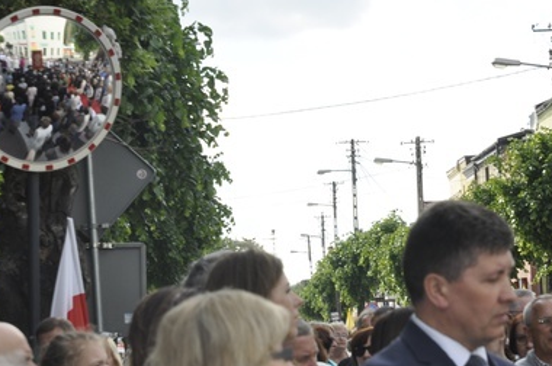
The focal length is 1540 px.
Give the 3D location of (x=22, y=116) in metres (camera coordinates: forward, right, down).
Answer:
(8.36, -1.37, -0.36)

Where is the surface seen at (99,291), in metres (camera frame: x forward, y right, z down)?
(9.16, -1.04, 0.64)

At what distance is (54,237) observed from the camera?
1238 centimetres

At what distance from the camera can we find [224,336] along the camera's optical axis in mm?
3903

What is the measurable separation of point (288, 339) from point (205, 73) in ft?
88.8

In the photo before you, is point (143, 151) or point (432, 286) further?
point (143, 151)

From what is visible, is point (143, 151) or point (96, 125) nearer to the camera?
point (96, 125)

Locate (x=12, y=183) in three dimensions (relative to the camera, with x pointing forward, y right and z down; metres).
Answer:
(14.03, -2.38, 0.01)

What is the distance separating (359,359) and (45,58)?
5.43 m

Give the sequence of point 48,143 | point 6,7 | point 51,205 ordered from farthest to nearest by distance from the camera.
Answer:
point 6,7 > point 51,205 > point 48,143

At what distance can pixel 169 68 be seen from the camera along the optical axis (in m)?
29.4

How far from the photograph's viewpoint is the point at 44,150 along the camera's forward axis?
8.28m

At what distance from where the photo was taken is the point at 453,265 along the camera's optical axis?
15.3ft

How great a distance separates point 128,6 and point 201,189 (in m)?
16.3

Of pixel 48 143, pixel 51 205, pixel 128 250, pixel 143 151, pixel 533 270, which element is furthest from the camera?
pixel 533 270

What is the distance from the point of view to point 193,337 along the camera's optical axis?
3.92 m

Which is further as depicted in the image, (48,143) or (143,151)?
(143,151)

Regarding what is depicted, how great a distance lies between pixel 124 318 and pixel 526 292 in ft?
16.1

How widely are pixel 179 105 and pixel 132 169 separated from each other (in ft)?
66.2

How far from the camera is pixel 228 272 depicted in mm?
5246

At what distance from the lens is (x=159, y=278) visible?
109 feet

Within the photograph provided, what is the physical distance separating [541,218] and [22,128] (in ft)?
110

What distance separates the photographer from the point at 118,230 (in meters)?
27.8
